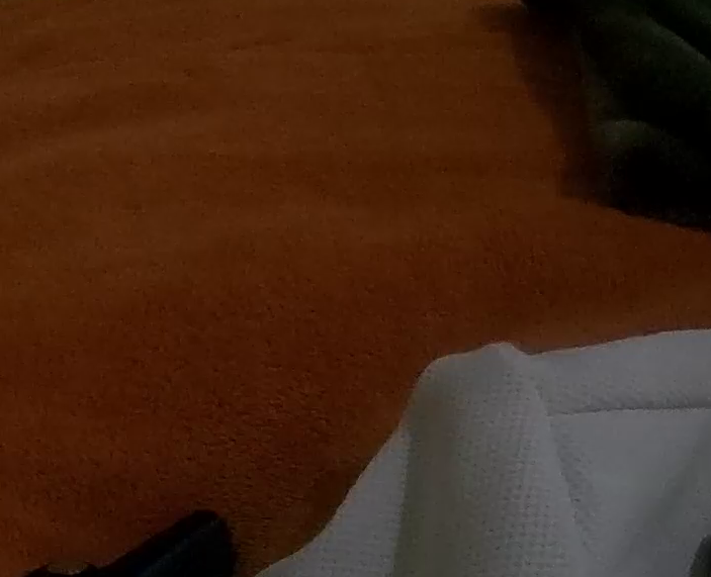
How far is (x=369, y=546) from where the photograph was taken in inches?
4.87

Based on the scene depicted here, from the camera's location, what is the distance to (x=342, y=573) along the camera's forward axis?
121 mm

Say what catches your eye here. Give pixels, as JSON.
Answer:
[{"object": "orange blanket", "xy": [128, 212]}]

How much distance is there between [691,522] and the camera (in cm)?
13.2

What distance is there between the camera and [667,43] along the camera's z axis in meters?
0.257
